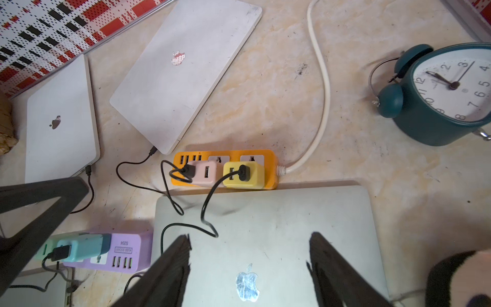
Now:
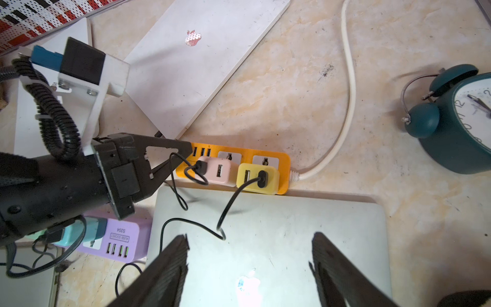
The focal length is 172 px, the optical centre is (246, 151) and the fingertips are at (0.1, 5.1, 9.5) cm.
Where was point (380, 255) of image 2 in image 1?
[368, 235]
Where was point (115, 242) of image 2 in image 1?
[119, 255]
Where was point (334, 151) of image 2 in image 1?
[316, 142]
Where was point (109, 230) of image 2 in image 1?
[114, 244]
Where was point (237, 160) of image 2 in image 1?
[226, 161]
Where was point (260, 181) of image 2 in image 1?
[240, 173]
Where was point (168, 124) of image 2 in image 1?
[161, 138]
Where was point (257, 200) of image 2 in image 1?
[248, 197]
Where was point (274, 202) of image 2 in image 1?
[263, 197]
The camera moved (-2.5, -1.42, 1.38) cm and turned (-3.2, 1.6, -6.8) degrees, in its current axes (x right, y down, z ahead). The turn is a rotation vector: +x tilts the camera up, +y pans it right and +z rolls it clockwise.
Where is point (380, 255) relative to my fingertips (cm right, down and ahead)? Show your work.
Same point in image 1: (368, 235)
Lens distortion: small
Without the rotation = (368, 235) rotated by (3.2, -1.6, 6.8) degrees = (348, 235)
Parallax in x = 348 − 380 = -32 px
Pixels from centre = 348 − 246 = 102 px
Depth = (focal length × move right − pixels from centre × move ahead) / parallax = (172 × (-2.5) − 102 × 1.38) / (-32) = (-430 − 140.76) / (-32) = -570.76 / (-32) = 17.8 cm
Right of the camera ≈ 13.8 cm
Down from the camera ≈ 10.1 cm
Offset = (right, down, depth) − fingertips = (13.8, 10.1, 17.8) − (0.1, 5.1, 9.5) = (13.7, 5.0, 8.3) cm
Between the fingers? no
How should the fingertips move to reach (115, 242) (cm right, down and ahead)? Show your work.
Same point in image 1: (119, 255)
Lens distortion: small, but non-square pixels can throw off triangulation
Depth by eye ≈ 24.5 cm
Right of the camera ≈ -18.8 cm
Down from the camera ≈ 12.2 cm
Offset = (right, down, depth) − fingertips = (-18.8, 12.2, 24.5) − (0.1, 5.1, 9.5) = (-18.9, 7.1, 15.0) cm
Between the fingers? no
